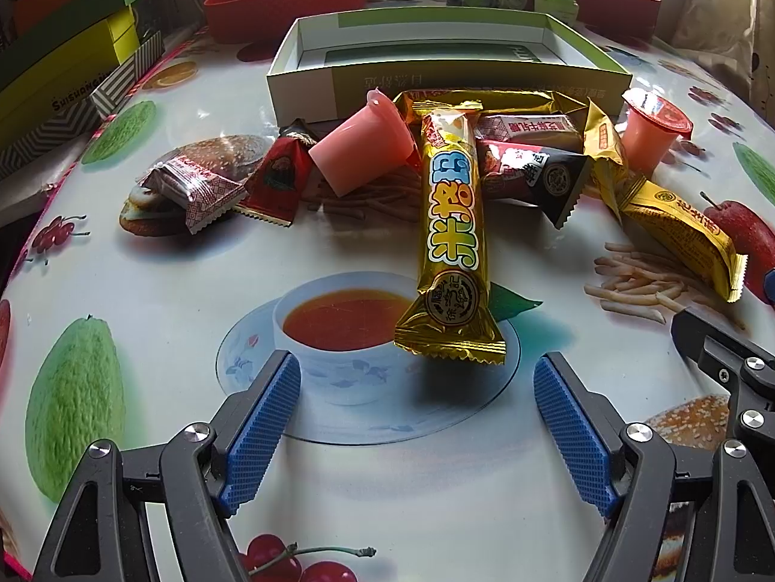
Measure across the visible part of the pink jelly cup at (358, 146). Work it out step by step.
Physical span ~ 4.3 cm
Opposite edges: (319, 170), (403, 120)
Apparent span = sqrt((403 - 319)**2 + (170 - 120)**2) = 98 px
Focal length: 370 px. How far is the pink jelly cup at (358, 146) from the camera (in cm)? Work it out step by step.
Depth = focal length * physical span / apparent span = 370 * 4.3 / 98 = 16.2 cm
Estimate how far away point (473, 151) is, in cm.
15.5
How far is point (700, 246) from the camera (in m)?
0.136
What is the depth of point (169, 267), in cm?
14.6
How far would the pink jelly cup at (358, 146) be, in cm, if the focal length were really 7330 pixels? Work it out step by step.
Depth = focal length * physical span / apparent span = 7330 * 4.3 / 98 = 321.6 cm
